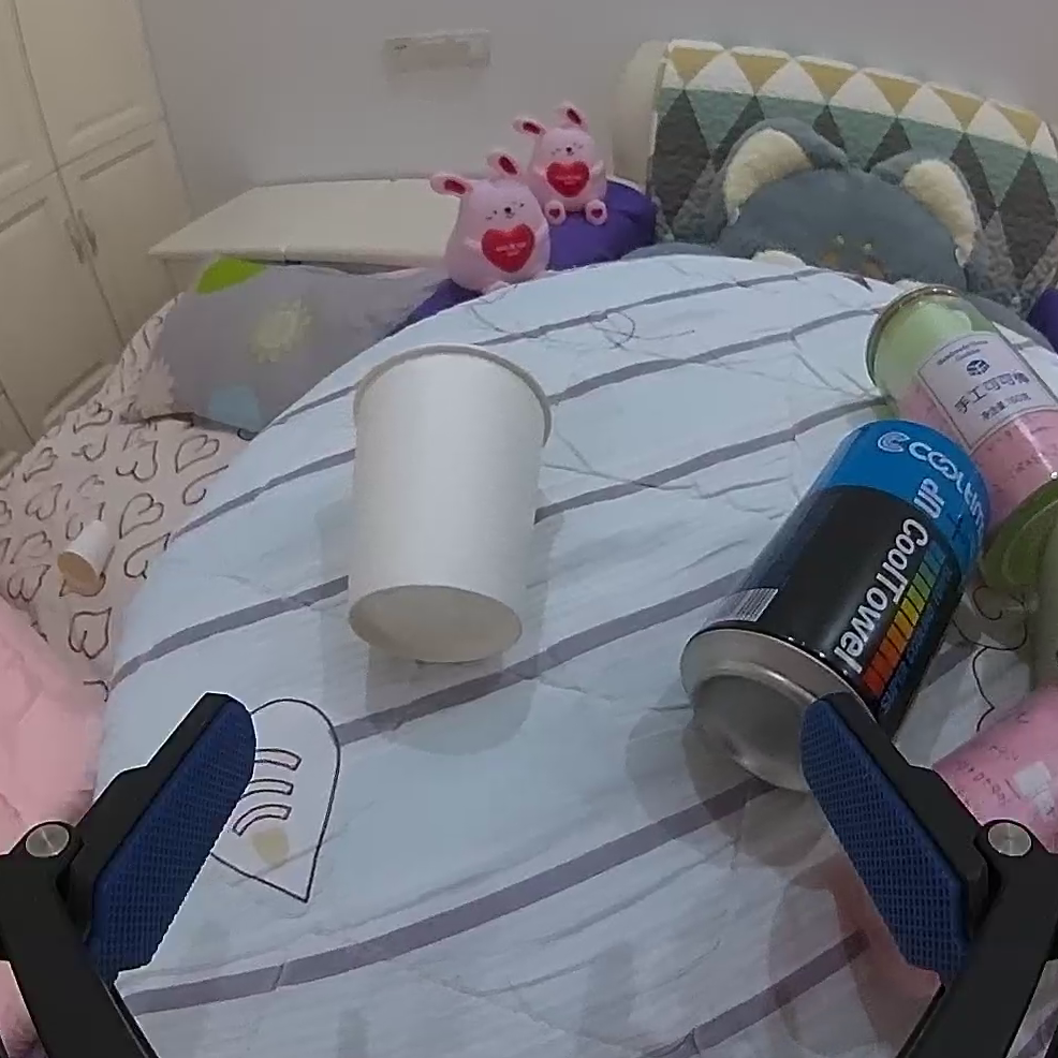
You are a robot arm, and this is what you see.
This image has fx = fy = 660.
closer: the white paper cup at [451, 420] or the blue-and-black can at [850, 599]: The blue-and-black can
the white paper cup at [451, 420] est. width: 56 millimeters
the white paper cup at [451, 420] size along longest axis: 102 millimeters
range the blue-and-black can at [850, 599] to the white paper cup at [451, 420]: 126 millimeters
